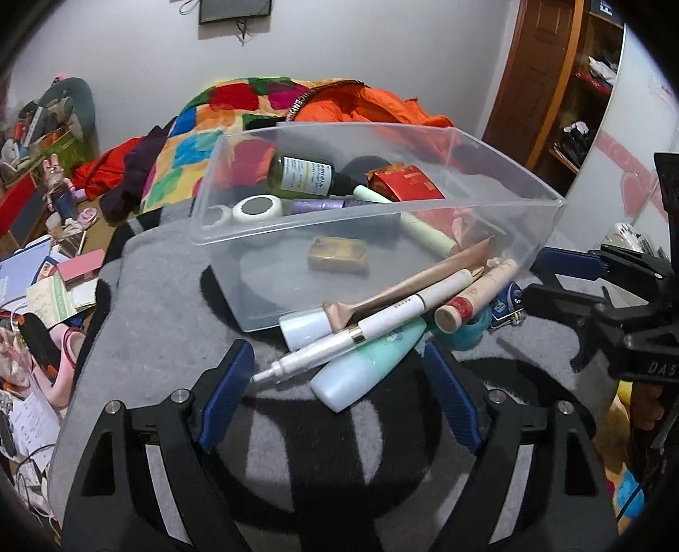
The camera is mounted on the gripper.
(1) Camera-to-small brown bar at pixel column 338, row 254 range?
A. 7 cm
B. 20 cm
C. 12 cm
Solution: C. 12 cm
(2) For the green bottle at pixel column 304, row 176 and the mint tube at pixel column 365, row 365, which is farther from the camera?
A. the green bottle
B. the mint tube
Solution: A. the green bottle
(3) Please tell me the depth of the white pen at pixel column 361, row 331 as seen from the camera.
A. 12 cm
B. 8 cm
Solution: A. 12 cm
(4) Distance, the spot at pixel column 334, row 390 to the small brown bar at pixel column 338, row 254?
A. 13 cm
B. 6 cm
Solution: B. 6 cm
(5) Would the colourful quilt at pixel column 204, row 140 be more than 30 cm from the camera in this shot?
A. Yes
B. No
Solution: A. Yes
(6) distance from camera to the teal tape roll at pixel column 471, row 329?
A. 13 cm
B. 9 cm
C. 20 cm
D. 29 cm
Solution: A. 13 cm
